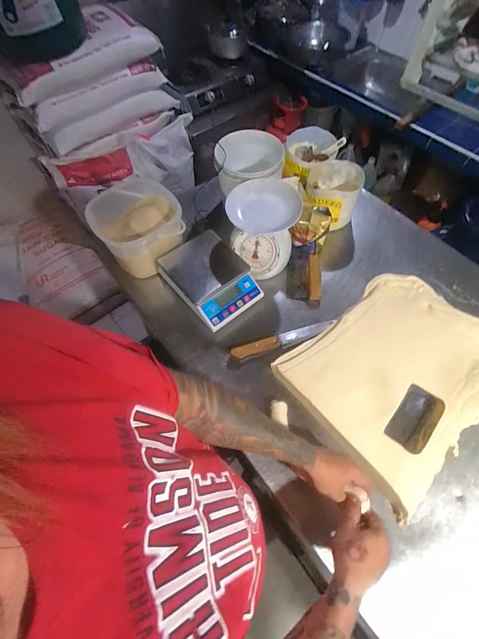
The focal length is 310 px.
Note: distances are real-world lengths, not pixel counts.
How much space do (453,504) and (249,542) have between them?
0.473m

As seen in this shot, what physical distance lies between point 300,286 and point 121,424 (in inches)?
26.68

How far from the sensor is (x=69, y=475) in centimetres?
21.4

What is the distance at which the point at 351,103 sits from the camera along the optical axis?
1.906m

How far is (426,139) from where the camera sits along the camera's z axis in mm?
1614

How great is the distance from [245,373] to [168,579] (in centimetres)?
50.3

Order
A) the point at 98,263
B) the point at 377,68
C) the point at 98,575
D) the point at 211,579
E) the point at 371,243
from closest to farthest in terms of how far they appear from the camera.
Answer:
1. the point at 98,575
2. the point at 211,579
3. the point at 371,243
4. the point at 98,263
5. the point at 377,68

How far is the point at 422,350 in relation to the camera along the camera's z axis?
749 mm

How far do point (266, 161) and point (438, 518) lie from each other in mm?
995

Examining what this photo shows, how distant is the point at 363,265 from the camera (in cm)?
89.5

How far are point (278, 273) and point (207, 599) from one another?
719 mm

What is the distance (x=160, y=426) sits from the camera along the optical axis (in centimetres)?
36.1

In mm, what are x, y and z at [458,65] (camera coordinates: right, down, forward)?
(410, -476, 577)

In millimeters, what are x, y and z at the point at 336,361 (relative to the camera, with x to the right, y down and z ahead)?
(233, 100, 739)

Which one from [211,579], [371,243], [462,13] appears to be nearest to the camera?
[211,579]

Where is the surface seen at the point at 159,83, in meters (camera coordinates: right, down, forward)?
(-0.402, -1.184, 1.544)

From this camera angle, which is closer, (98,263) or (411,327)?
(411,327)

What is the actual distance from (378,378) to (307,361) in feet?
0.537

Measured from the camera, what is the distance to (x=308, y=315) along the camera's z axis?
2.728 ft

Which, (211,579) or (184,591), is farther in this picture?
(211,579)

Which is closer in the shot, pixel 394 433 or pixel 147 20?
pixel 394 433

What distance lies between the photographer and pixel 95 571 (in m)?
0.206

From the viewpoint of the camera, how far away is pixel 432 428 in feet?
2.107
